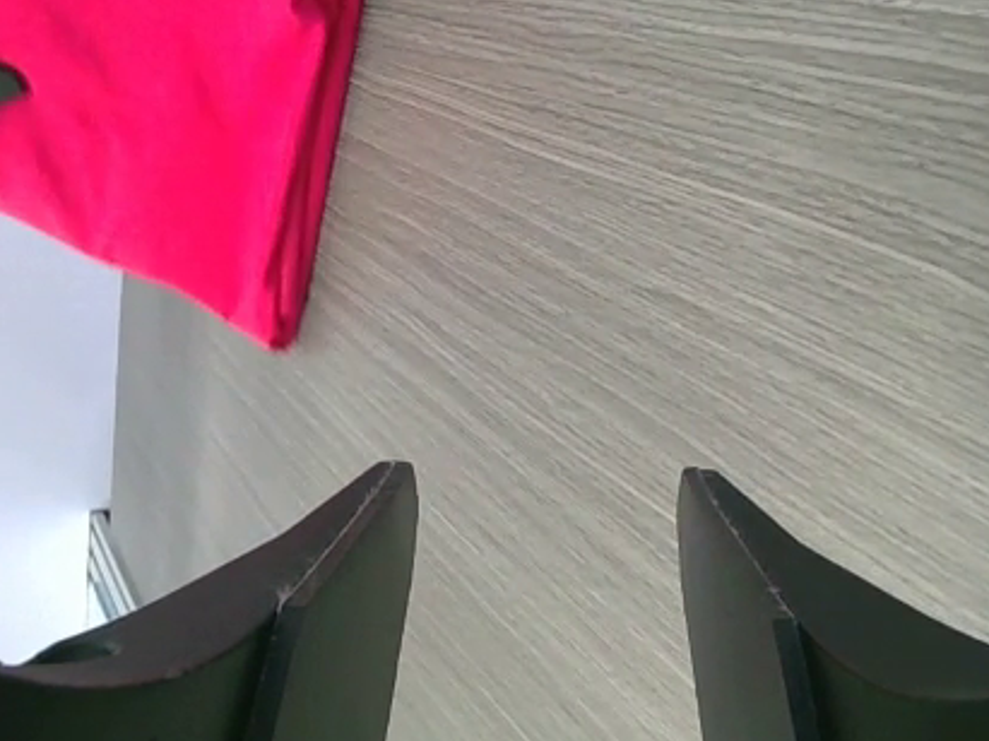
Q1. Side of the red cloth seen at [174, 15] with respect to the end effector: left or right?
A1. Left

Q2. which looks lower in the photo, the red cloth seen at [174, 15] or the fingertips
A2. The fingertips

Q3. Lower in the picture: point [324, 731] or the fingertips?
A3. Point [324, 731]

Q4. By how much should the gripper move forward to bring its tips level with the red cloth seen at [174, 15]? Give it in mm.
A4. ~317 mm

